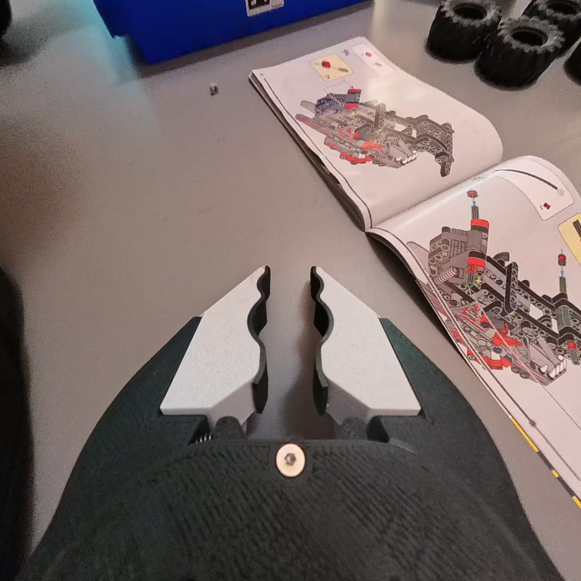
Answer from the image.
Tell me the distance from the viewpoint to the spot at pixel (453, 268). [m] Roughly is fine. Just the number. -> 0.15
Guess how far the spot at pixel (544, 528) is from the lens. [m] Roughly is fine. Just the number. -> 0.12
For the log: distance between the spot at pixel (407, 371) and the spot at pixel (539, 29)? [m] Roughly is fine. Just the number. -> 0.33
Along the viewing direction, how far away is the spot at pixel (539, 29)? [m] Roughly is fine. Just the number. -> 0.21
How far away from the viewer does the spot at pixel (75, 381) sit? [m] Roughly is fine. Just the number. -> 0.15
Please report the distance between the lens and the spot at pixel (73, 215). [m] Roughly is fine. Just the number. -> 0.19
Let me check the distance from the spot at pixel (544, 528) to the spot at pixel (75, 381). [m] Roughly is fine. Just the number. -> 0.26
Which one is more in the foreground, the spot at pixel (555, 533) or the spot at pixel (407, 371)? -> spot at pixel (407, 371)
